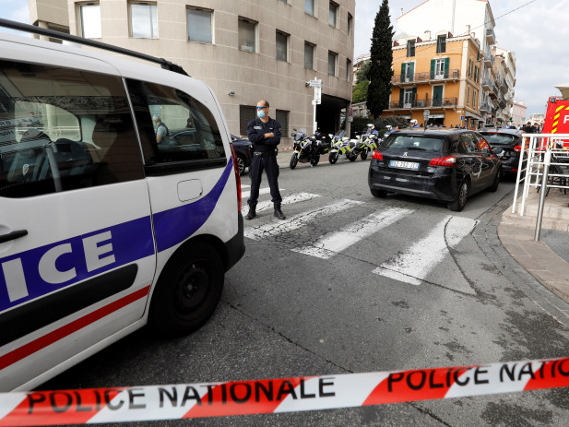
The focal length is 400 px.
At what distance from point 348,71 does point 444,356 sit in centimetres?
2656

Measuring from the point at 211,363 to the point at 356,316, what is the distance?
4.12ft

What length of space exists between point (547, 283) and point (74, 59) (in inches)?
175

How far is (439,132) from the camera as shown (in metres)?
7.24

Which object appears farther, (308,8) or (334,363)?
(308,8)

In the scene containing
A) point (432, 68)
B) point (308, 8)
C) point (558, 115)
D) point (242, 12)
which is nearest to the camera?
point (558, 115)

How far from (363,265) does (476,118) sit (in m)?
54.2

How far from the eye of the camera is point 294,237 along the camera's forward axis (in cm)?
545

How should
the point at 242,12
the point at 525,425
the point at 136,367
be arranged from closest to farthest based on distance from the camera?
the point at 525,425, the point at 136,367, the point at 242,12

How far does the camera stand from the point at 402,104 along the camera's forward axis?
157 ft

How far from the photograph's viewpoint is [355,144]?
16620 millimetres

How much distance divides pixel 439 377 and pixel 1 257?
1834 mm

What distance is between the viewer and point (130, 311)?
238cm

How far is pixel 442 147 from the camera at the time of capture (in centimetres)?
700

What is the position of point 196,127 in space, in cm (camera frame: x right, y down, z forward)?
(-62, -61, 291)

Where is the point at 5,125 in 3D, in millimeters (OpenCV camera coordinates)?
(-1236, -389, 1859)

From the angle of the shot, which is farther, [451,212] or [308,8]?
[308,8]

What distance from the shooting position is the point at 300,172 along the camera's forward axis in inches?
481

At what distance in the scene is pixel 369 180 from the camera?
7.95 meters

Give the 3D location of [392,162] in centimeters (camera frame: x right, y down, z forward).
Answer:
(202, -95, 741)

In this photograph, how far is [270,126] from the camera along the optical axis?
6218mm

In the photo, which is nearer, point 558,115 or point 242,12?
point 558,115

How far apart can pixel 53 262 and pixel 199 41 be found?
18.8 metres
